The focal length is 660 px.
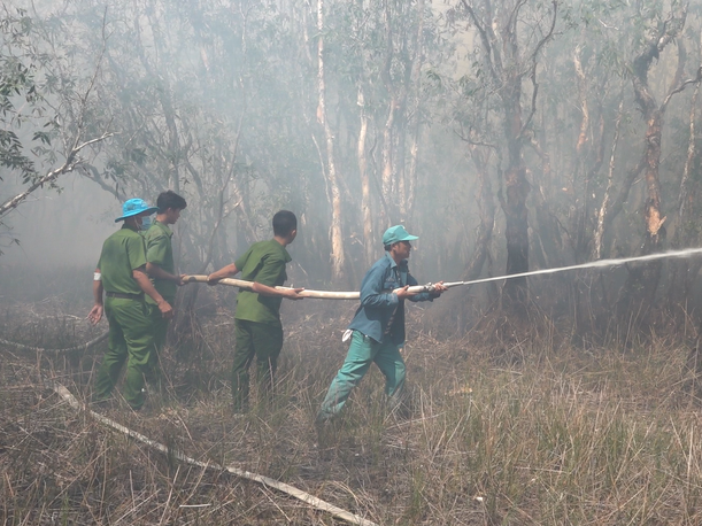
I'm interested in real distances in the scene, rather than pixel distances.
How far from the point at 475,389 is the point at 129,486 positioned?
7.81 ft

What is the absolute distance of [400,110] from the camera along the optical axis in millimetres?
14902

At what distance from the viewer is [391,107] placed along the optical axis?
14.6 meters

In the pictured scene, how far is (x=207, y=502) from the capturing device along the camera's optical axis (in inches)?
136

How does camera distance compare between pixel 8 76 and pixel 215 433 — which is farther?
pixel 8 76

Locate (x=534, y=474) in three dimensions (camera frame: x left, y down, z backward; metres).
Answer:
(-1.02, 1.17, -3.67)

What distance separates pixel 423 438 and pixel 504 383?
45.7 inches

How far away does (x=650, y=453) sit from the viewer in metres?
3.86

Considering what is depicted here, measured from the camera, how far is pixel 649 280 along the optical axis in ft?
28.9

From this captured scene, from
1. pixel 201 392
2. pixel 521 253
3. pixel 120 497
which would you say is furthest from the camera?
pixel 521 253

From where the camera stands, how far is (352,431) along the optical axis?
4.43 meters

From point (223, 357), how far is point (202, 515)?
3769 mm

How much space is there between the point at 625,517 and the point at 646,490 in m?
0.19

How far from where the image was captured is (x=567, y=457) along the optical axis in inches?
149

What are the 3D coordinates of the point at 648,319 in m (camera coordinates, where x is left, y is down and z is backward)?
(-3.73, 0.71, -8.35)

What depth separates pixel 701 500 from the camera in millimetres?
3400

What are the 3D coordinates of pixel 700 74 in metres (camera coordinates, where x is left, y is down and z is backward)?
(-4.37, -2.37, -8.34)

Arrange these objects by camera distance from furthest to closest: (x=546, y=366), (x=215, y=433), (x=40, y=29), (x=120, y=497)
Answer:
(x=40, y=29) > (x=546, y=366) > (x=215, y=433) > (x=120, y=497)

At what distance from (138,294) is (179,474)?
7.19ft

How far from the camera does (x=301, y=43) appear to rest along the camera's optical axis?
59.3ft

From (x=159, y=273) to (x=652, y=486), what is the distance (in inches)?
162

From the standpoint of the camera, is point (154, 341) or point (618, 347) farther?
point (618, 347)
